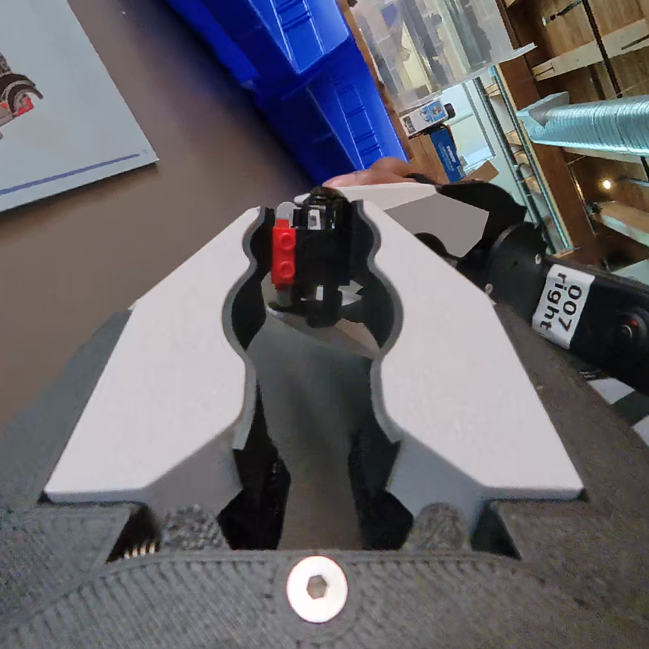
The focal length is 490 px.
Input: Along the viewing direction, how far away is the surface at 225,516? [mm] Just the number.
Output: 178
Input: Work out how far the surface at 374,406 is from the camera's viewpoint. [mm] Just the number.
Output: 77
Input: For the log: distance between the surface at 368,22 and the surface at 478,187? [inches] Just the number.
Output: 66.1
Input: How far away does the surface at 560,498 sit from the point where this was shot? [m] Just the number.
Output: 0.067
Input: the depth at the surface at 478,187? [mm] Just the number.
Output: 220
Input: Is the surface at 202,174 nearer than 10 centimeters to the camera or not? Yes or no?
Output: No.
